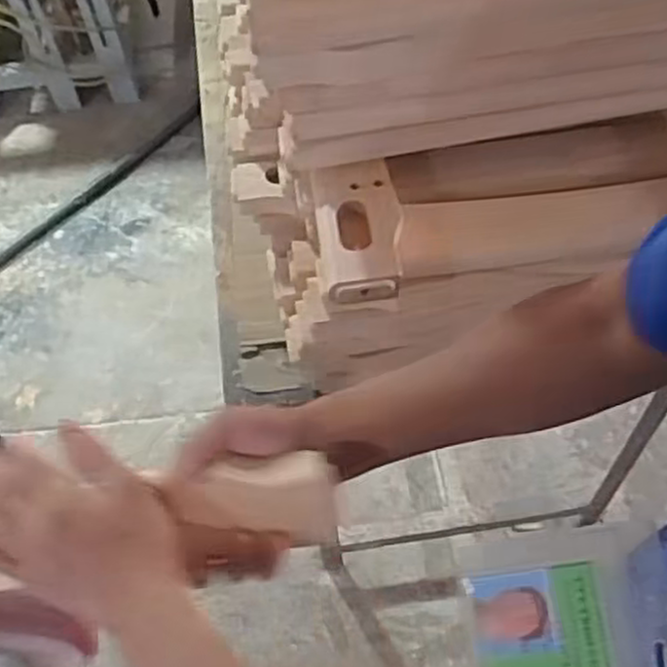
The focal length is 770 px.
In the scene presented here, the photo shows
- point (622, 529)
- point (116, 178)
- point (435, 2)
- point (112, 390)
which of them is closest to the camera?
point (435, 2)

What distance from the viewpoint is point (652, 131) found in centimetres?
74.0

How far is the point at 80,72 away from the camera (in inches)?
87.25

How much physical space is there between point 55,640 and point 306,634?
0.924m

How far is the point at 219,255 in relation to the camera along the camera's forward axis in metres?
0.958

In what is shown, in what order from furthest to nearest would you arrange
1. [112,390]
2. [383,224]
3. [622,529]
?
[112,390] > [622,529] > [383,224]

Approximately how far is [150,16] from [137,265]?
3.250 feet

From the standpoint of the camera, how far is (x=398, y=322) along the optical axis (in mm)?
750

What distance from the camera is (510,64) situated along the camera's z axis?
25.81 inches

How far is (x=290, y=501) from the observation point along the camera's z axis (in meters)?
0.524

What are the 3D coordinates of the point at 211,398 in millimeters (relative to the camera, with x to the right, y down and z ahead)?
(-281, 150, 1757)

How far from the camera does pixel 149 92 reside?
2321 mm

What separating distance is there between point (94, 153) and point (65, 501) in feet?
6.456

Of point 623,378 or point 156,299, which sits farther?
point 156,299

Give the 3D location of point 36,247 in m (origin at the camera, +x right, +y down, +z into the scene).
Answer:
(-0.799, -0.230, 2.051)

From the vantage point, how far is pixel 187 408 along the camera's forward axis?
1.711 meters

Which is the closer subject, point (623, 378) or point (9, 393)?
point (623, 378)

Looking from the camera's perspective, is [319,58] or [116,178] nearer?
[319,58]

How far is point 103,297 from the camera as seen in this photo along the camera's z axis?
1.944 m

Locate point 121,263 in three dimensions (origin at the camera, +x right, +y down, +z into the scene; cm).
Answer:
(-55.8, -18.4, 200.9)

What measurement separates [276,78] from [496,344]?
29.1cm

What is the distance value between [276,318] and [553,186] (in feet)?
1.101

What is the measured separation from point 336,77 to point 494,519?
3.354ft
